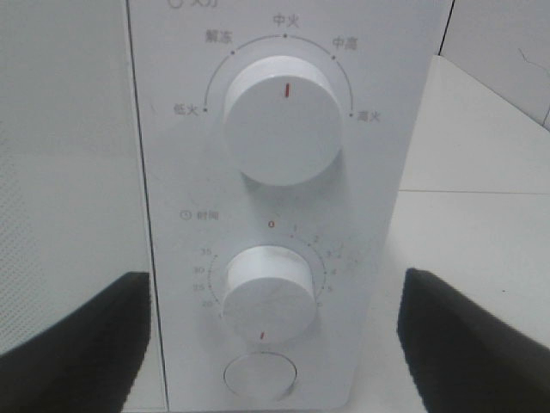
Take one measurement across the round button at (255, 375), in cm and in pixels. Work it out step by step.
Actual size ~ 3.5 cm
Edge pixels: (224, 372), (294, 379)
Size in pixels = sqrt((294 - 224)**2 + (379 - 372)**2) = 70 px
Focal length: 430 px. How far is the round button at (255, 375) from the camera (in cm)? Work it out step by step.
Distance from the camera = focal length * actual size / size in pixels = 430 * 3.5 / 70 = 21.5 cm
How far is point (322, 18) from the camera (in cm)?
12.9
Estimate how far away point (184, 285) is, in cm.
18.1
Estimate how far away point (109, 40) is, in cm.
13.0
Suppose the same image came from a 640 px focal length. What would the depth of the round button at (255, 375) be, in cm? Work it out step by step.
Distance from the camera = focal length * actual size / size in pixels = 640 * 3.5 / 70 = 32.0 cm
